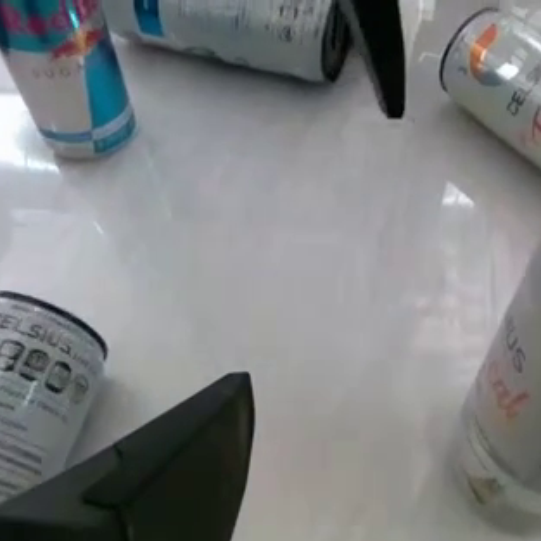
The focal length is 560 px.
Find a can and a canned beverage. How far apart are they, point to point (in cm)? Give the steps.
Can: pixel (50, 33), depth ~ 25.5 cm
Canned beverage: pixel (534, 92), depth ~ 28.9 cm
Gap across the image ~ 23.4 cm
Depth gap = 28.9 - 25.5 = 3.4 cm
Straight-line distance = sqrt(gap across the image**2 + depth gap**2) = sqrt(23.4**2 + 3.4**2) = 23.6 cm
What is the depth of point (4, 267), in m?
0.273
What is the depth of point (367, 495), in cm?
21.7
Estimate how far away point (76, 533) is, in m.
0.053
